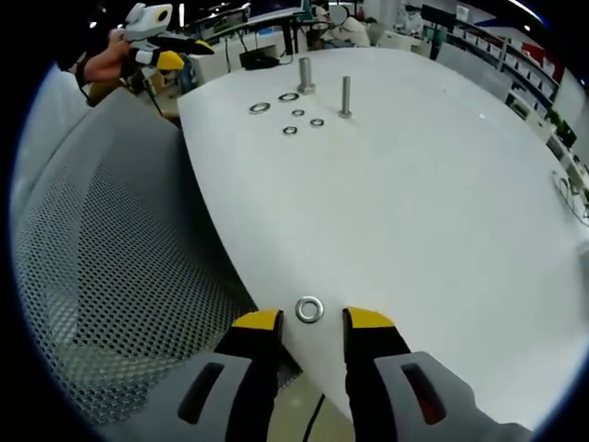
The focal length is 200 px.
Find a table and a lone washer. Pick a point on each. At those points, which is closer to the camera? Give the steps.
Table: pixel (442, 203), depth ≈ 15.8 cm
Lone washer: pixel (308, 310), depth ≈ 12.8 cm
Depths: 12.8 < 15.8
Answer: lone washer
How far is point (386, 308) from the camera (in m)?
0.122
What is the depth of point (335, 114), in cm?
24.2
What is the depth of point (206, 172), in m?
0.207
